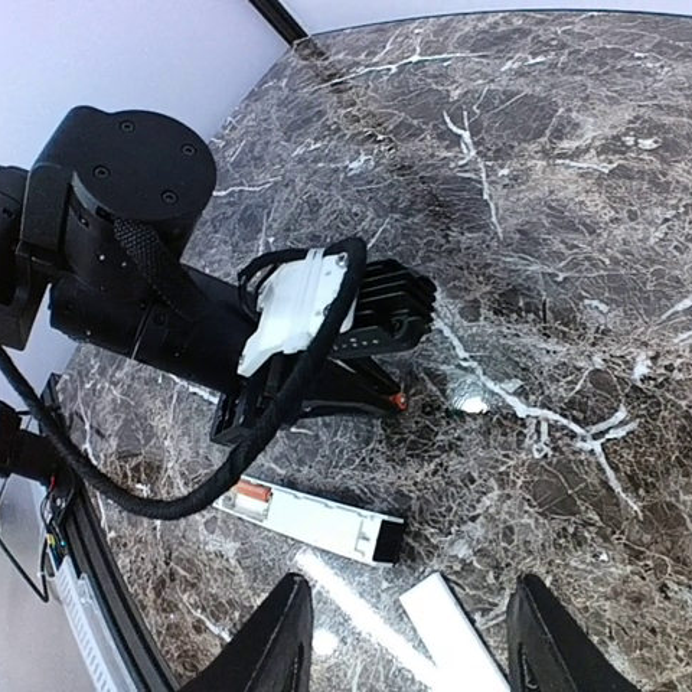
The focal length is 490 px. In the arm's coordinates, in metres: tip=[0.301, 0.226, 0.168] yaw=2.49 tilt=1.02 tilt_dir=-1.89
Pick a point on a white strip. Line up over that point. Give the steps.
White strip: pixel (467, 669)
Where the gripper would land: (566, 586)
Offset right in the picture ≈ -0.054 m
Offset up in the picture ≈ -0.043 m
Picture right, in the arm's axes = (cos(yaw), sin(yaw)) = (cos(2.49), sin(2.49)) = (-0.795, 0.606)
Picture up, in the arm's axes = (-sin(yaw), cos(yaw)) = (-0.606, -0.795)
Move = offset right × picture right + offset up × picture up = -0.054 × (-0.795, 0.606) + (-0.043) × (-0.606, -0.795) = (0.069, 0.001) m
Target = tip + move = (0.301, 0.226) + (0.069, 0.001) = (0.370, 0.227) m
Distance to move = √(0.069² + 0.001²) = 0.069 m
Already lined up (within 0.02 m)? 0.069 ≥ 0.02, so no
